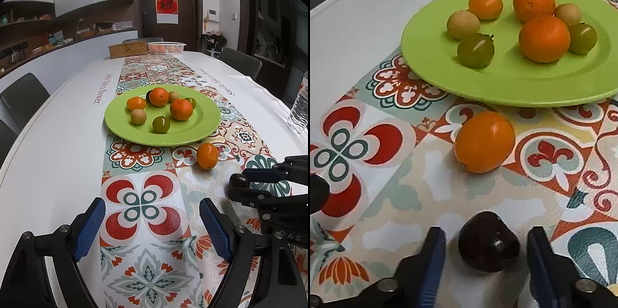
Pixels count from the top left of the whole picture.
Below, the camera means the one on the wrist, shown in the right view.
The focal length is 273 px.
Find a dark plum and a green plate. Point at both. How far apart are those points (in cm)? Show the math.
Dark plum: at (489, 248), depth ~ 11.4 cm
Green plate: at (605, 68), depth ~ 18.5 cm
Gap in the image plane ~ 14.0 cm
Depth gap = 18.5 - 11.4 = 7.1 cm
Straight-line distance = sqrt(gap in the image plane**2 + depth gap**2) = sqrt(14.0**2 + 7.1**2) = 15.7 cm
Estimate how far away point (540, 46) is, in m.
0.185
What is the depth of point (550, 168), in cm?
15.7
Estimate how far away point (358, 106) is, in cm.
20.0
